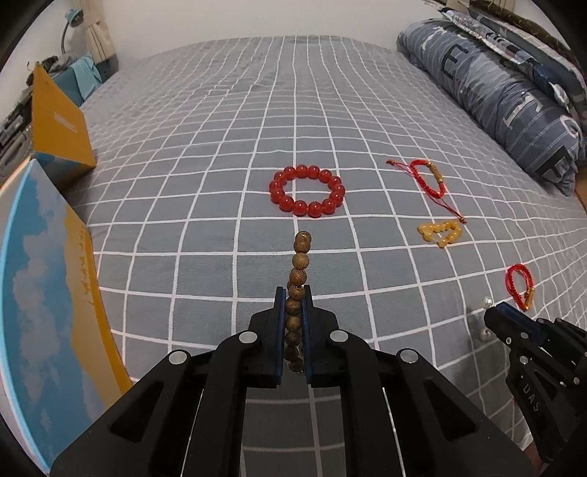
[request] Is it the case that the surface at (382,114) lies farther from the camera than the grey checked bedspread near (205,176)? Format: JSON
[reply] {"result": true}
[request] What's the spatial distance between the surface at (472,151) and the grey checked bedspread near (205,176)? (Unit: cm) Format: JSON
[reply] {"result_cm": 48.1}
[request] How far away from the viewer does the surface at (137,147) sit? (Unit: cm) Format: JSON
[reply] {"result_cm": 28.2}
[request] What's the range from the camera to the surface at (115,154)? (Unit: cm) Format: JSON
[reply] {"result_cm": 27.6}
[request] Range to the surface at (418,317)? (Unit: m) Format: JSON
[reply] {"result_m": 0.151}
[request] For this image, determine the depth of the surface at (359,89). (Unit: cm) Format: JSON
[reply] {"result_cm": 45.2}
